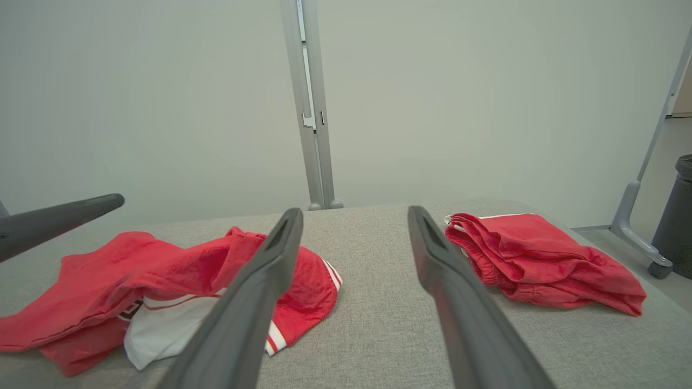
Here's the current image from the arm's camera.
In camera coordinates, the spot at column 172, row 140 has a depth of 707 mm.
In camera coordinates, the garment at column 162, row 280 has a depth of 202 mm.
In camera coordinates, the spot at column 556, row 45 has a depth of 655 mm.
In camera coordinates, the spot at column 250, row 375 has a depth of 60 mm.
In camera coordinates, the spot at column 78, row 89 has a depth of 646 mm.
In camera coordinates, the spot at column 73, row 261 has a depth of 356 mm.
